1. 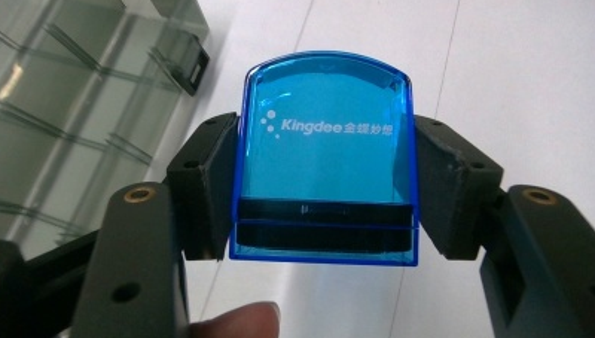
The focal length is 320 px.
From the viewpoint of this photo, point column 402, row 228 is 8.7 cm away.
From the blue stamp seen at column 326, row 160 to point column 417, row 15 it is 16.7 cm.
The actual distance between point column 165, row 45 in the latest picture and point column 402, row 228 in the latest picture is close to 14.9 cm.
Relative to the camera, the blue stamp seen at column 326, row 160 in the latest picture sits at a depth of 9.1 cm.
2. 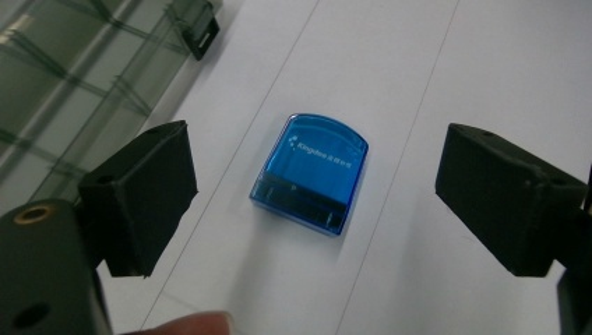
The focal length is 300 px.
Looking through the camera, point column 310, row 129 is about 16.8 cm away.
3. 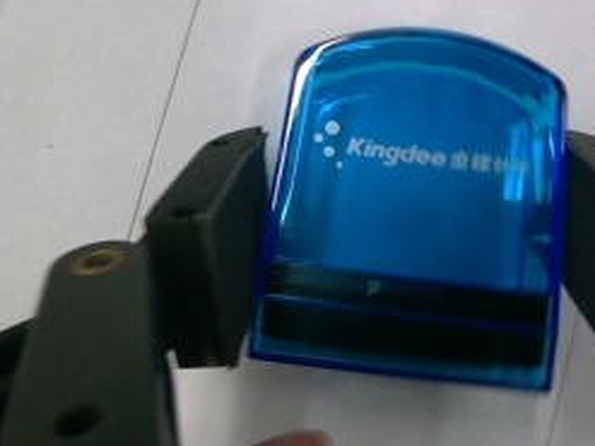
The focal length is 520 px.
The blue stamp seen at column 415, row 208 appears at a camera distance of 8.6 cm.
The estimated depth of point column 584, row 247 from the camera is 8.1 cm.
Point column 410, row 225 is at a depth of 8.5 cm.
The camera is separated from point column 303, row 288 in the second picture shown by 16.4 cm.
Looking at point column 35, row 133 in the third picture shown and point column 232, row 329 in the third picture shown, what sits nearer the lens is point column 232, row 329 in the third picture shown.
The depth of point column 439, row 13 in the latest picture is 10.8 cm.
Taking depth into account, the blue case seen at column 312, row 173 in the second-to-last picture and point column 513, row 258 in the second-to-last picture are 10.0 cm apart.
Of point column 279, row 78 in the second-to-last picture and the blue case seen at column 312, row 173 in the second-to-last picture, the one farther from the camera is point column 279, row 78 in the second-to-last picture.
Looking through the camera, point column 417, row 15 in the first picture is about 20.8 cm away.
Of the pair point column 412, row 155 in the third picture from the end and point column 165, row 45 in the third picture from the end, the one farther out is point column 165, row 45 in the third picture from the end.
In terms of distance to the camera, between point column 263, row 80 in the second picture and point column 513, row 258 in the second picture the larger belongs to point column 263, row 80 in the second picture.
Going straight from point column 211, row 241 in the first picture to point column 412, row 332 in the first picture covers 12.6 cm.
